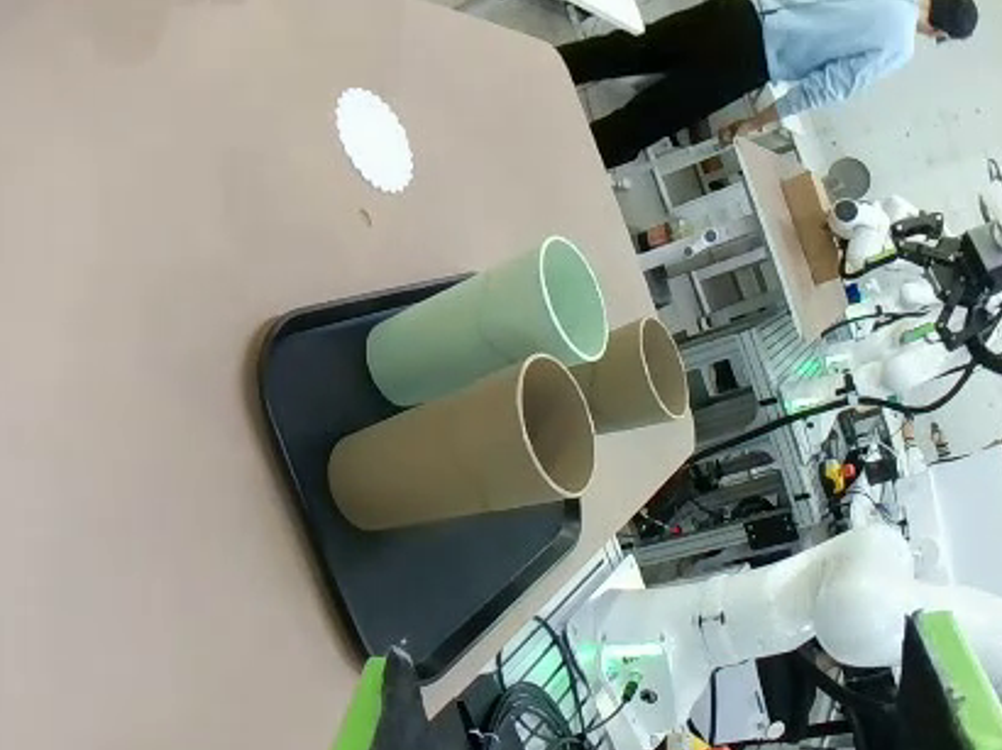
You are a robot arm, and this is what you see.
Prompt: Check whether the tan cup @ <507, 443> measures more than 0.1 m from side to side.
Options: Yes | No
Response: No

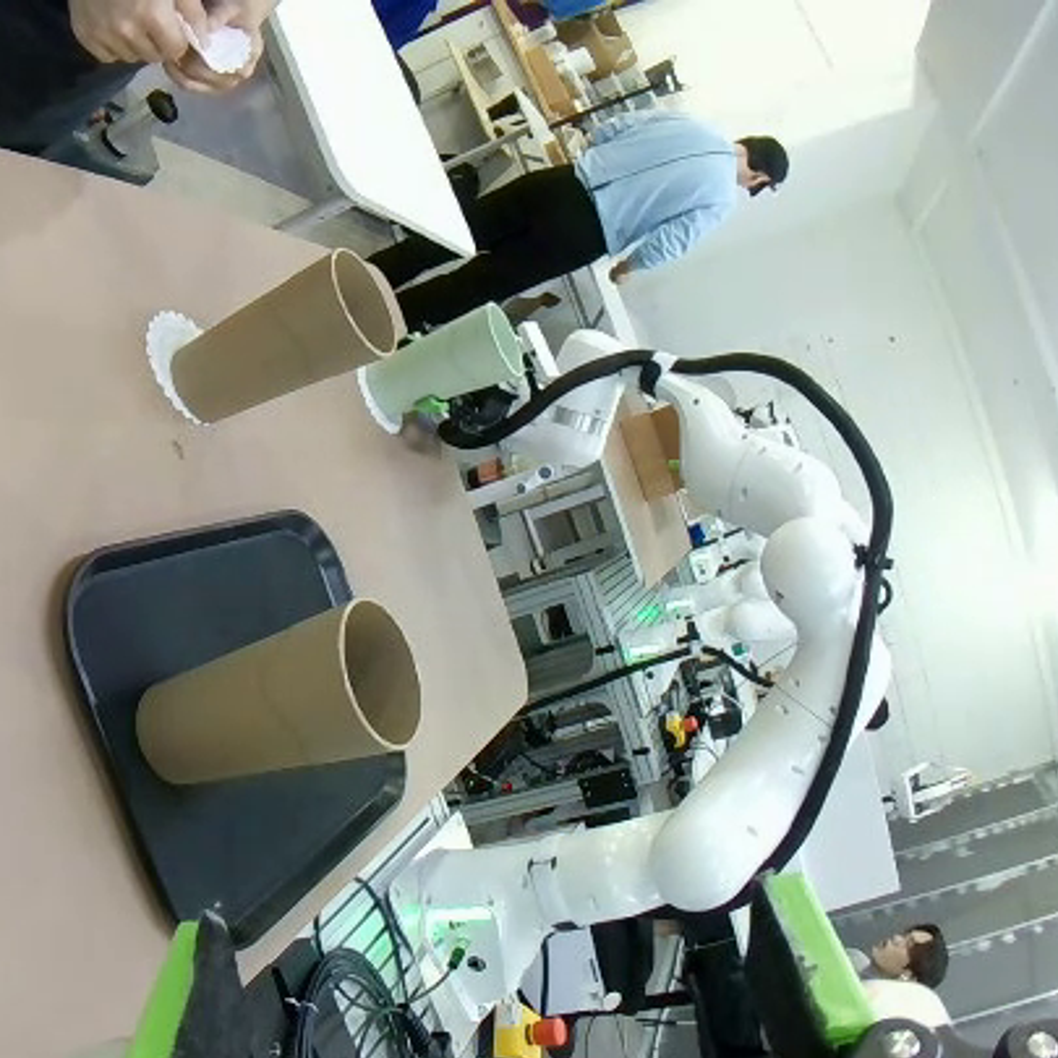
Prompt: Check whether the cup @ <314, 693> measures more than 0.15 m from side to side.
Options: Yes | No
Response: No

